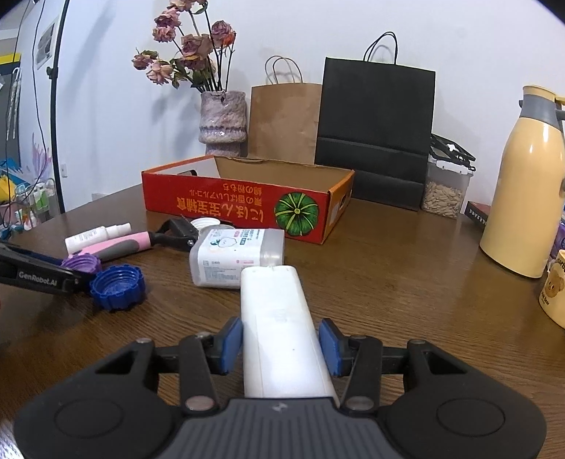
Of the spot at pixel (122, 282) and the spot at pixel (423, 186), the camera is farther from the spot at pixel (423, 186).
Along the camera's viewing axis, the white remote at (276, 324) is 5.1 inches out.
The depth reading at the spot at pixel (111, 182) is 43.3 inches.
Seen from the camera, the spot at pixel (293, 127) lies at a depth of 25.6 inches.
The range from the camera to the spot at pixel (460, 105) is 20.8 inches.
